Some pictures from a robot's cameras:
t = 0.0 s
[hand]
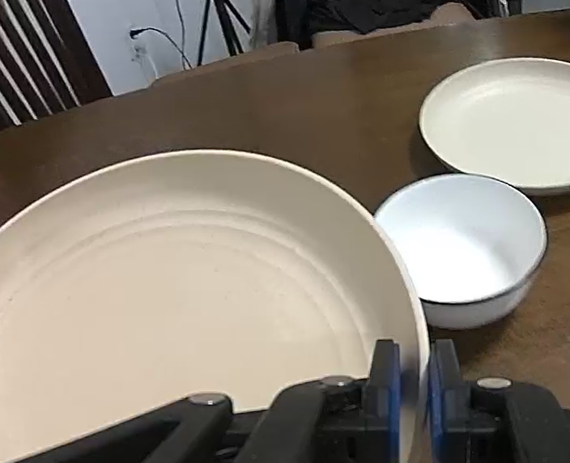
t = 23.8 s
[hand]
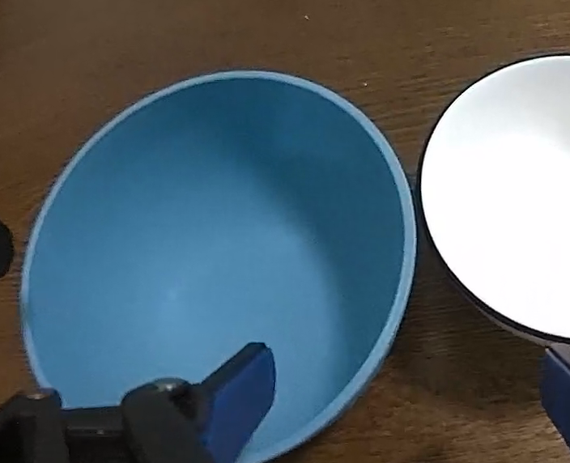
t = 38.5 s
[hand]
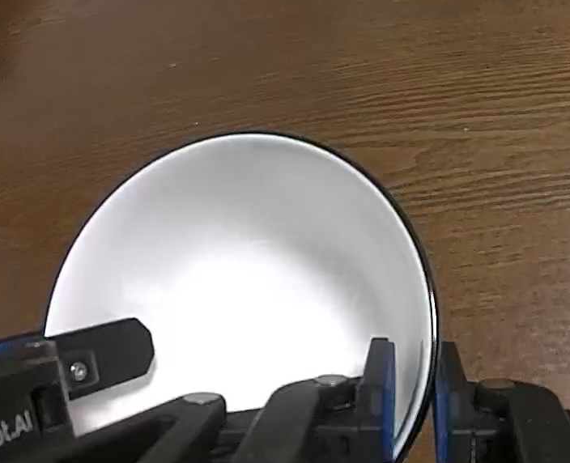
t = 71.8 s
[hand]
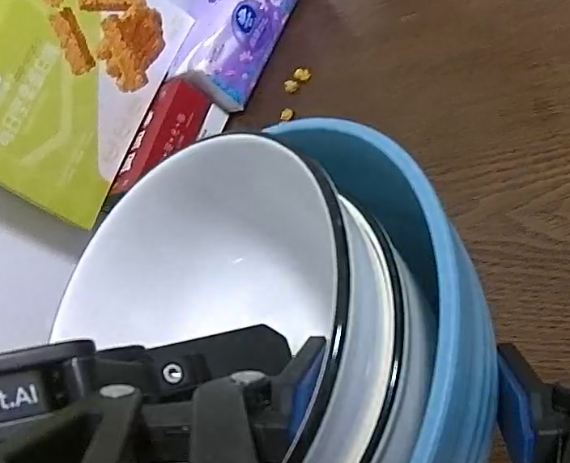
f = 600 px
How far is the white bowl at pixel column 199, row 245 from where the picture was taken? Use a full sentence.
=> From the look of it, the white bowl at pixel column 199, row 245 is 17.4 centimeters from the camera.
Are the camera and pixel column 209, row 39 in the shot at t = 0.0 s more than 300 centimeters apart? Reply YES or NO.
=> NO
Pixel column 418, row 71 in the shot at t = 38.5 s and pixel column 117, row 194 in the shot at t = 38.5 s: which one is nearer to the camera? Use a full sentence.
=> Between pixel column 418, row 71 in the shot at t = 38.5 s and pixel column 117, row 194 in the shot at t = 38.5 s, the lens is nearest to pixel column 117, row 194 in the shot at t = 38.5 s.
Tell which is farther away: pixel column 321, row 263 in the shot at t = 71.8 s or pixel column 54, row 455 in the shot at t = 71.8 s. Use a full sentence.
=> Looking at pixel column 321, row 263 in the shot at t = 71.8 s and pixel column 54, row 455 in the shot at t = 71.8 s, the one further back is pixel column 321, row 263 in the shot at t = 71.8 s.
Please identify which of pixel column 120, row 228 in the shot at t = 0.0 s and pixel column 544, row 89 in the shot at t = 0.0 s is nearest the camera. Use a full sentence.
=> Pixel column 120, row 228 in the shot at t = 0.0 s and pixel column 544, row 89 in the shot at t = 0.0 s differ in depth, and the closer of them is pixel column 120, row 228 in the shot at t = 0.0 s.
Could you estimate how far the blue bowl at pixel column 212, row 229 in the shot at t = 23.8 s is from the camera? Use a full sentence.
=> Relative to the camera, the blue bowl at pixel column 212, row 229 in the shot at t = 23.8 s sits at a depth of 26.7 centimeters.
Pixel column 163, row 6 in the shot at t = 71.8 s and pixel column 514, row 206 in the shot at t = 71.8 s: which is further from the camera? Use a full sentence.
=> Comparing pixel column 514, row 206 in the shot at t = 71.8 s and pixel column 163, row 6 in the shot at t = 71.8 s, the more distant object is pixel column 163, row 6 in the shot at t = 71.8 s.
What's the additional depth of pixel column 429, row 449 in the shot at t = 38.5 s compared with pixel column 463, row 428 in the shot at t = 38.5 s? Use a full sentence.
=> How much farther pixel column 429, row 449 in the shot at t = 38.5 s is than pixel column 463, row 428 in the shot at t = 38.5 s from the camera: 16.0 centimeters.
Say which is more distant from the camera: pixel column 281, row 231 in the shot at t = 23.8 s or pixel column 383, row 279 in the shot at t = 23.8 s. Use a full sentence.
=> Comparing pixel column 281, row 231 in the shot at t = 23.8 s with pixel column 383, row 279 in the shot at t = 23.8 s, the object at greater depth is pixel column 281, row 231 in the shot at t = 23.8 s.
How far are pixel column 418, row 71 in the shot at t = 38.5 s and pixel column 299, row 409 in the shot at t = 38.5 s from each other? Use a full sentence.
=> The distance from pixel column 418, row 71 in the shot at t = 38.5 s to pixel column 299, row 409 in the shot at t = 38.5 s is 28.9 centimeters.
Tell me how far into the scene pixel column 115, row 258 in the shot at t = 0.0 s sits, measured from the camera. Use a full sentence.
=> From the lens, pixel column 115, row 258 in the shot at t = 0.0 s is about 21.4 centimeters away.
